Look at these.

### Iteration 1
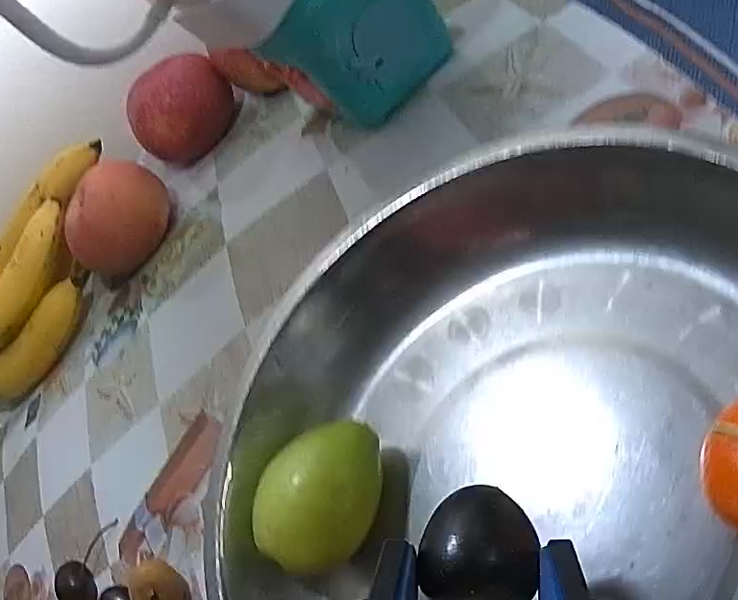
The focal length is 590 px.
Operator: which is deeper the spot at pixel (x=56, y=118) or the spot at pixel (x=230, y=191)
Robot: the spot at pixel (x=56, y=118)
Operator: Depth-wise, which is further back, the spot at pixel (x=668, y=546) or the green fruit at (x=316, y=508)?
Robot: the green fruit at (x=316, y=508)
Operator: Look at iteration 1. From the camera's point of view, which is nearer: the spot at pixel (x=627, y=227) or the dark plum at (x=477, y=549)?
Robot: the dark plum at (x=477, y=549)
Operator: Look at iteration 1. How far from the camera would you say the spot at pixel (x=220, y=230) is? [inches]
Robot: approximately 12.9 inches

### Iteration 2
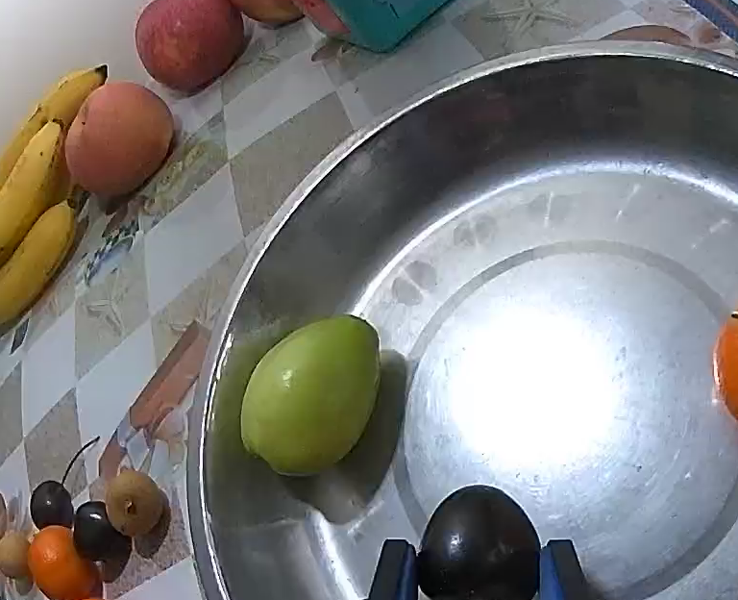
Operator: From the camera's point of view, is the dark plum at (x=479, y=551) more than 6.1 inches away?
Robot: no

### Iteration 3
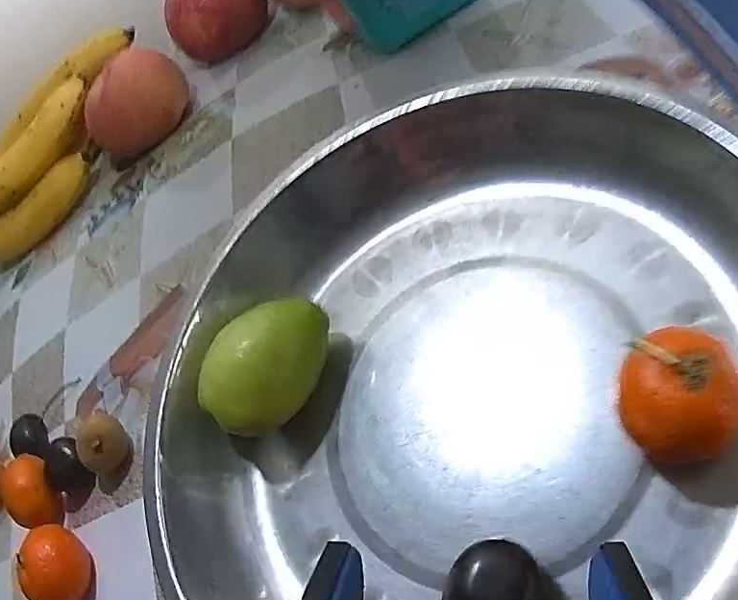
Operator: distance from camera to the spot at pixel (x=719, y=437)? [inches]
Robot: approximately 4.9 inches
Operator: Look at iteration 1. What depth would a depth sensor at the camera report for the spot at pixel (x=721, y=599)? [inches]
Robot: approximately 4.8 inches
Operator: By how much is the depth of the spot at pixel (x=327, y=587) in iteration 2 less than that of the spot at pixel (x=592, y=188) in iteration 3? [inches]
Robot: 1.1 inches
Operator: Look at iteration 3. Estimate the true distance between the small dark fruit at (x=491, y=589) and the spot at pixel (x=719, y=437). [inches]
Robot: approximately 2.8 inches
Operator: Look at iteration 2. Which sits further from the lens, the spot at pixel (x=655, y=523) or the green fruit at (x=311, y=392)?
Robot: the green fruit at (x=311, y=392)
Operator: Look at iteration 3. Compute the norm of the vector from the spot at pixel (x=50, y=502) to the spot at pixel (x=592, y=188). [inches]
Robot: approximately 11.2 inches
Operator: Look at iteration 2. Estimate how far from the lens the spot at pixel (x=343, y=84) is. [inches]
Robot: approximately 11.4 inches
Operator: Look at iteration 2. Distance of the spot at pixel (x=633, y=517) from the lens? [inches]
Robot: approximately 5.5 inches
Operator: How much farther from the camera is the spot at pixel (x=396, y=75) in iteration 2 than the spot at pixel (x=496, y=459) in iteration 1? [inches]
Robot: 3.6 inches
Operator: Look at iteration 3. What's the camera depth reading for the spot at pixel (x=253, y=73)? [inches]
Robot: approximately 14.2 inches
